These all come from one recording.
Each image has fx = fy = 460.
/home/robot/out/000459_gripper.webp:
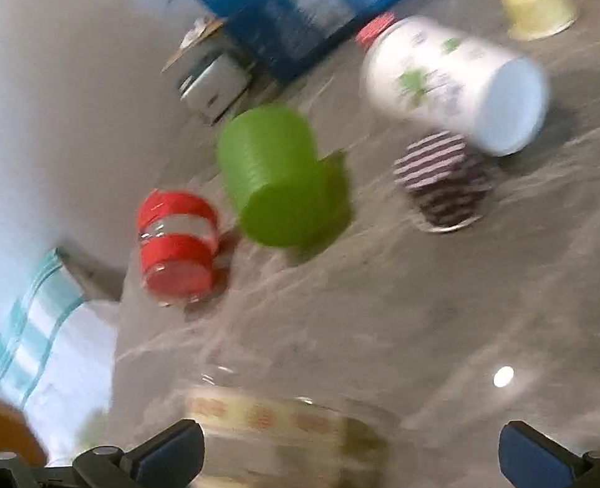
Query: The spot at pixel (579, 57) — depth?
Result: Around 21.7 centimeters.
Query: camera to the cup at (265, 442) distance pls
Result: Around 14.8 centimeters.
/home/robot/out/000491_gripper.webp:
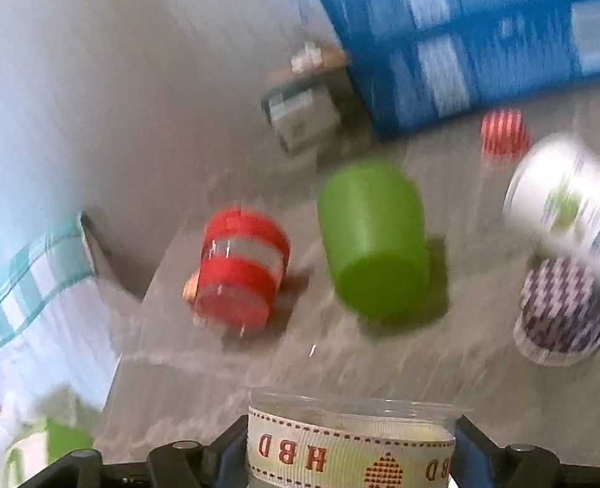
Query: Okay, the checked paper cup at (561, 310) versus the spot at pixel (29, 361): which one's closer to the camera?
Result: The checked paper cup at (561, 310).
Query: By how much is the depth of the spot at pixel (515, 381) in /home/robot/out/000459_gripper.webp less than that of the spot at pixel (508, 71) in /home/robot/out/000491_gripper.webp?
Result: 27.6 centimeters.
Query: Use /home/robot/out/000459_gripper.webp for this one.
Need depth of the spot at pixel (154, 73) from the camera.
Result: Around 69.1 centimeters.
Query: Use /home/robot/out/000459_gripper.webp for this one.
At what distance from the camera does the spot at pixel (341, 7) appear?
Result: Around 44.8 centimeters.
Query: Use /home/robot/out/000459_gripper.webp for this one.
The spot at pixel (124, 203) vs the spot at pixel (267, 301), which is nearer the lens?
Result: The spot at pixel (267, 301).
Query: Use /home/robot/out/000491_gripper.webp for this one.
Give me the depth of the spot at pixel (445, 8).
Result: Around 39.9 centimeters.
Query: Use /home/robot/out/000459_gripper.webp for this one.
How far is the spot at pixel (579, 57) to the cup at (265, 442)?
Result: Around 25.5 centimeters.
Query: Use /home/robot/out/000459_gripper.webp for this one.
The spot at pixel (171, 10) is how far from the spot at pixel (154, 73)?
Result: Around 28.4 centimeters.
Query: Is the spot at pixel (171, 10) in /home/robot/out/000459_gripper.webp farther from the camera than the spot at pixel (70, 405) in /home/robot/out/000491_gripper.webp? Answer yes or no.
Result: No.
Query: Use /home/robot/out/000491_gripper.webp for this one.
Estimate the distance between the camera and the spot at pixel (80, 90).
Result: Around 70.2 centimeters.
